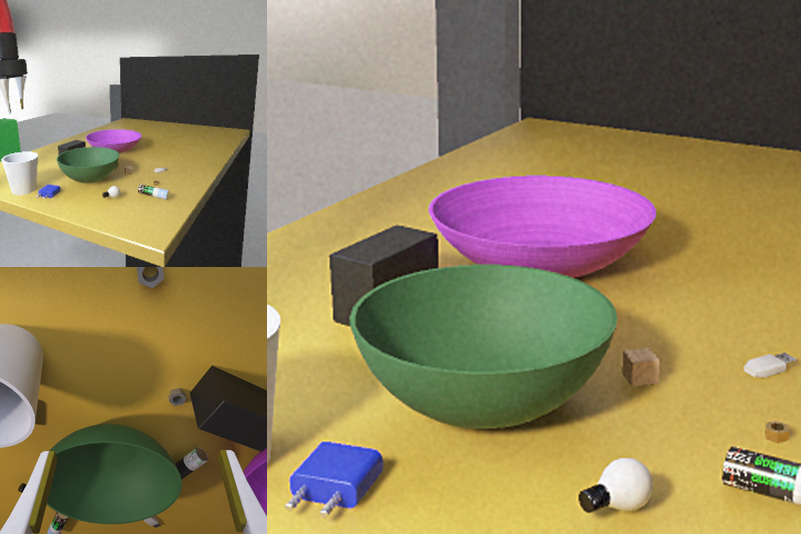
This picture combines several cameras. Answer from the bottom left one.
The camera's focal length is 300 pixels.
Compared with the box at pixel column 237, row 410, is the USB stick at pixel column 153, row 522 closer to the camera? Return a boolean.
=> False
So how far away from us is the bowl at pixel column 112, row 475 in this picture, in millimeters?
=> Approximately 395 millimeters
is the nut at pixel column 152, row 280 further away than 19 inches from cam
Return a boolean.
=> False
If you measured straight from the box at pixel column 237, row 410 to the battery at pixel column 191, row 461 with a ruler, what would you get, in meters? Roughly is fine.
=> Approximately 0.13 meters
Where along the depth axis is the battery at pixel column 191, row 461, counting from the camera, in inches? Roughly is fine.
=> Approximately 14 inches
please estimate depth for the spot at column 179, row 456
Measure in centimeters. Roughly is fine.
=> Approximately 38 centimeters
